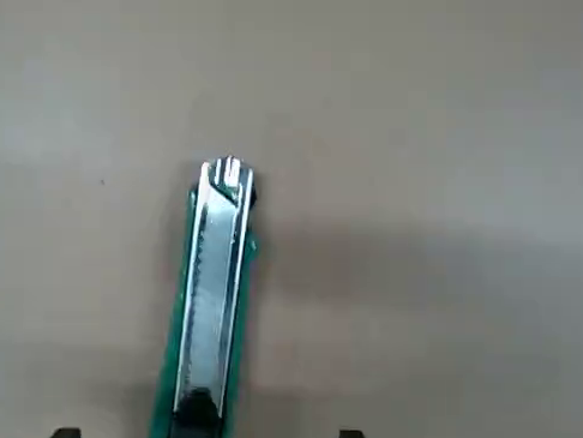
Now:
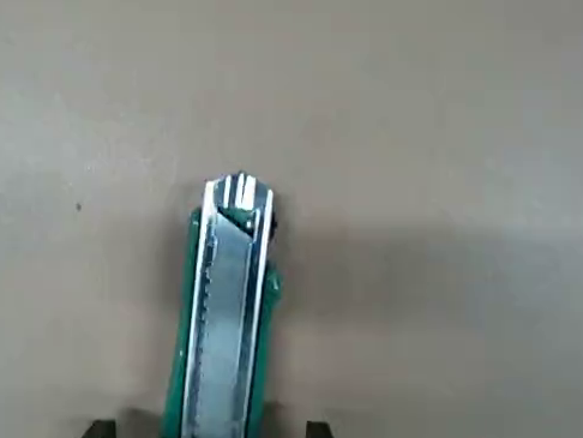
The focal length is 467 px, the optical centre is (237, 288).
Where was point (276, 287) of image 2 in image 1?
[254, 247]
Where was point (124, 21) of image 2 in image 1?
[138, 35]
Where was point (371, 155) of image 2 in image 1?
[334, 146]
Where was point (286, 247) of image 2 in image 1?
[265, 219]
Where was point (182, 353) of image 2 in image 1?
[182, 300]
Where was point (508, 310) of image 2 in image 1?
[441, 272]
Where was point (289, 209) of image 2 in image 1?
[267, 187]
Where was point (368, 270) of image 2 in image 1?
[331, 238]
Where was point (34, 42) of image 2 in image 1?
[66, 50]
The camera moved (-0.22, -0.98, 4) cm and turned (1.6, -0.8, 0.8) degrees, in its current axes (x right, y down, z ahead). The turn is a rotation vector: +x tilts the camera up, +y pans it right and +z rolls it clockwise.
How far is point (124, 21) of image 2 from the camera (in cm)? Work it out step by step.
Same point in image 1: (138, 35)
Lens distortion: small
With the camera's turn undone = (138, 35) rotated by (-1.6, 0.8, -0.8) degrees = (143, 54)
Shift in y = 54 - 21 = 33 px
Pixels from centre = 54 - 288 = -234 px
Depth = (focal length * move down - pixels from centre * move ahead) / shift = (467 * (-0.98) - (-234) * 4) / 33 = (-457.66 - (-936)) / 33 = 478.34 / 33 = 14.5 cm
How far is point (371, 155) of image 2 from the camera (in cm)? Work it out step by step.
Same point in image 1: (334, 146)
Lens distortion: small
With the camera's turn undone = (334, 146) rotated by (-1.6, 0.8, -0.8) degrees = (338, 158)
Shift in x = 338 - 371 = -33 px
Pixels from centre = 338 - 237 = 101 px
Depth = (focal length * move right - pixels from centre * move ahead) / shift = (467 * (-0.22) - 101 * 4) / (-33) = (-102.74 - 404) / (-33) = -506.74 / (-33) = 15.4 cm
